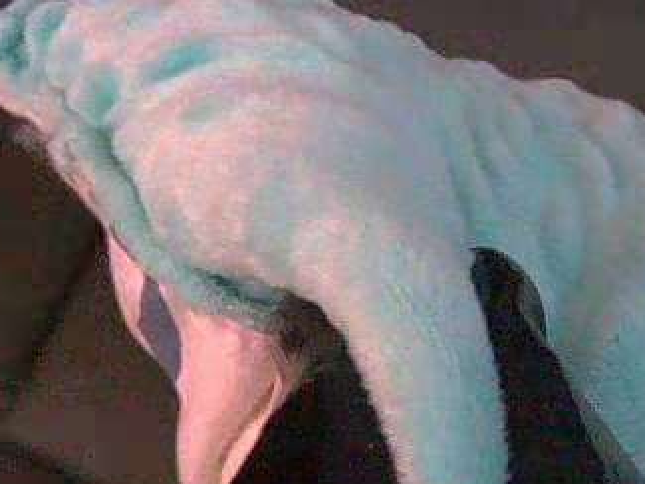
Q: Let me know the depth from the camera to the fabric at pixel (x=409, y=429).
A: 6.1 cm
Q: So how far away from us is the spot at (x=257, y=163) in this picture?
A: 8.2 cm
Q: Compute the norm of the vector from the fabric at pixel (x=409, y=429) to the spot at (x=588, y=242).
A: 7.2 cm
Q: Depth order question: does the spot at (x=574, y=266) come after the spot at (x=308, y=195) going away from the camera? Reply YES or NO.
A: YES
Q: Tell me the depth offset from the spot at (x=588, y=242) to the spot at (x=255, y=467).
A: -5.9 cm
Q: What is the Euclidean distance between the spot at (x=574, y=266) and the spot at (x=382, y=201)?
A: 5.9 cm
